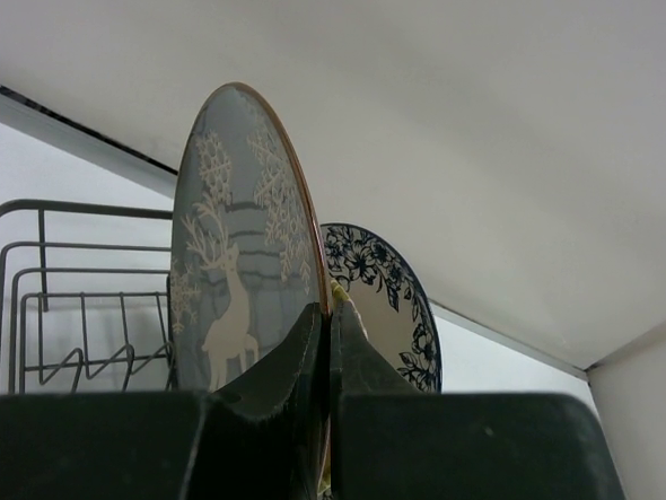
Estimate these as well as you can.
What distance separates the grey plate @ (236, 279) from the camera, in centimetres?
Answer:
around 20.6 cm
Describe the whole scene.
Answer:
Black gripper jaws reach up from the bottom of the view toward a grey plate with a pale deer and tree-like pattern. Behind it is a light plate with a dark blue floral rim, and a metal wire rack stands to the left. The background is plain white and pale grey surfaces.
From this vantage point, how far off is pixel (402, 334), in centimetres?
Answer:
around 30.4 cm
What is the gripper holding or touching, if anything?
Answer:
A grey plate with a deer design
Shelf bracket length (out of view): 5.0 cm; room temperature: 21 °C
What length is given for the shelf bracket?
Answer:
The shelf bracket's length is given as 5.0 cm.
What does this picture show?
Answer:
It shows a dark gripper at the edge of a deer-patterned plate, with a floral-rimmed plate and a wire rack behind it.
